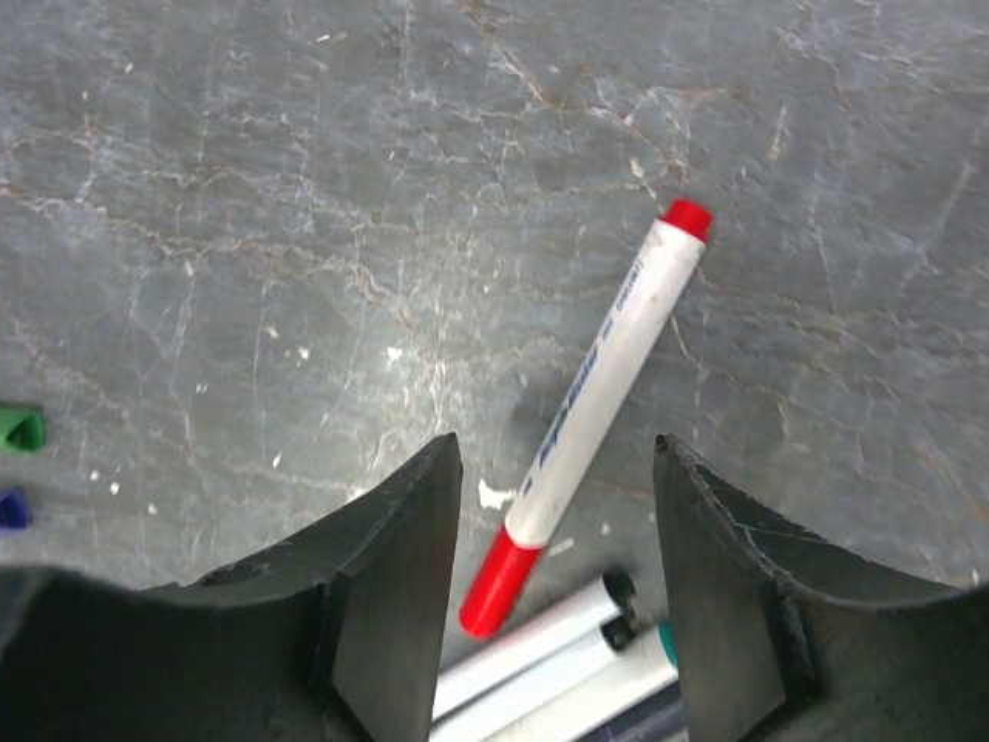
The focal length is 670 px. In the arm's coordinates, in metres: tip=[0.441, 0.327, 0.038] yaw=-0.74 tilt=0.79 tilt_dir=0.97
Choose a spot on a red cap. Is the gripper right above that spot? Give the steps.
Red cap: pixel (510, 560)
Going straight down, the gripper lands at: (565, 435)
Error right in the picture ≈ -0.014 m
Error up in the picture ≈ -0.033 m
Picture right, in the arm's axes = (cos(yaw), sin(yaw)) = (cos(-0.74), sin(-0.74)) = (0.738, -0.674)
Picture up, in the arm's axes = (-sin(yaw), cos(yaw)) = (0.674, 0.738)
Move = error right × picture right + error up × picture up = -0.014 × (0.738, -0.674) + (-0.033) × (0.674, 0.738) = (-0.033, -0.015) m
Goal = tip + move = (0.441, 0.327) + (-0.033, -0.015) = (0.408, 0.312) m
Distance to move = √((-0.033)² + (-0.015)²) = 0.036 m
Lined up (within 0.02 m)? 0.036 ≥ 0.02, so no
